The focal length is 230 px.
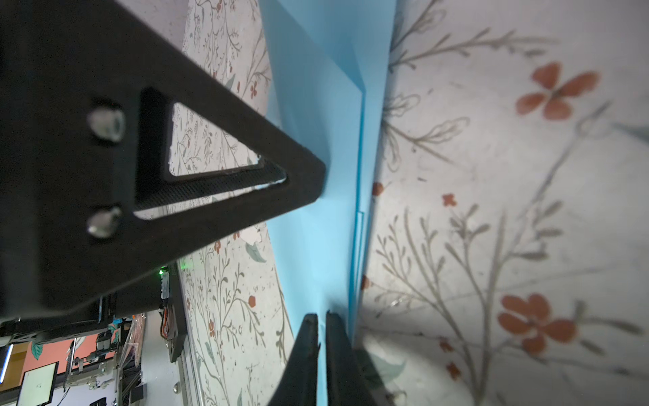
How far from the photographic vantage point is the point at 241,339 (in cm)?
16.7

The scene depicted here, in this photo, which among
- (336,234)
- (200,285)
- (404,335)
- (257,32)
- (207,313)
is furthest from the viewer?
(200,285)

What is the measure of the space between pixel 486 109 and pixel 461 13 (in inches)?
1.15

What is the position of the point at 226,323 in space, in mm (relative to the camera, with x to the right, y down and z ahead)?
(-81, 99, 190)

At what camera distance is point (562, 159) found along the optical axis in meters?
0.050

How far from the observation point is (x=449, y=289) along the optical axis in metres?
0.066

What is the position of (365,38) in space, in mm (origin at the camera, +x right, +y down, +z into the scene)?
(17, -60, 91)

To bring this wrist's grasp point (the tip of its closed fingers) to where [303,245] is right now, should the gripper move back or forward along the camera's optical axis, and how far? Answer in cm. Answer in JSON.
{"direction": "forward", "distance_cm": 1.8}

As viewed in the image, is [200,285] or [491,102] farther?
[200,285]

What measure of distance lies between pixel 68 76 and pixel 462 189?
0.092m

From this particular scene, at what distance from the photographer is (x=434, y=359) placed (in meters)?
0.068

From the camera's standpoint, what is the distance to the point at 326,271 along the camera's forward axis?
0.101 meters

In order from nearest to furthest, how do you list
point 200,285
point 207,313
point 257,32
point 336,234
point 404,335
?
point 404,335, point 336,234, point 257,32, point 207,313, point 200,285

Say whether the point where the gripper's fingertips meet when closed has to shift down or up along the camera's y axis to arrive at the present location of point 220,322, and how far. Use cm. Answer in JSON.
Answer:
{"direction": "down", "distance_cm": 5.3}

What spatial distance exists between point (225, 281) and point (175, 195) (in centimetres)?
11.4

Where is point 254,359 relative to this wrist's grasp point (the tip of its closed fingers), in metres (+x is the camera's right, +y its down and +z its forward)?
(-0.045, 0.051, 0.057)

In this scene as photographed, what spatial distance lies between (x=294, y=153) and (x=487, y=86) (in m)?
0.060

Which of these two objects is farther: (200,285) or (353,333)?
(200,285)

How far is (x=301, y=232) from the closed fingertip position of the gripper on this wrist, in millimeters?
41

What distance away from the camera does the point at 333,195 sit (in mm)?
99

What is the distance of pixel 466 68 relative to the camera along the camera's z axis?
0.065 metres

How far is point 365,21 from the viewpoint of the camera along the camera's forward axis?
0.301ft

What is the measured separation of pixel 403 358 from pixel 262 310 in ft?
0.324

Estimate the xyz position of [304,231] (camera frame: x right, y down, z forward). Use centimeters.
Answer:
(-0.9, 1.6, 11.3)

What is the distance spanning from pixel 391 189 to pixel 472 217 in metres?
0.026

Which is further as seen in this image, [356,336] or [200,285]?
[200,285]

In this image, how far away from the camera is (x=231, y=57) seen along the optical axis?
8.28 inches
